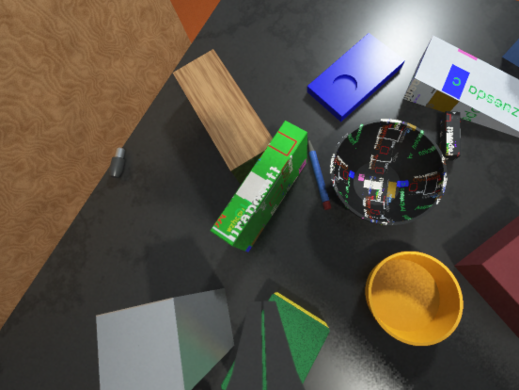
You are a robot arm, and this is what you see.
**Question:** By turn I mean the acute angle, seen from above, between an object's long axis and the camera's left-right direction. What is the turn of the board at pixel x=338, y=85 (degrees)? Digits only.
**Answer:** 41

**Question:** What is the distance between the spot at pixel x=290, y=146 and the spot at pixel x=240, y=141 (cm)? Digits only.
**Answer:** 6.4

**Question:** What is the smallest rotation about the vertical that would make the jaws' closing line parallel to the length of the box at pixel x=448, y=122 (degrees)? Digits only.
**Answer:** 80

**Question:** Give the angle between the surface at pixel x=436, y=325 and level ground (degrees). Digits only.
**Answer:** 83

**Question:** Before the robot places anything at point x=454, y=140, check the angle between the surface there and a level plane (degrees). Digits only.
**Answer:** 1

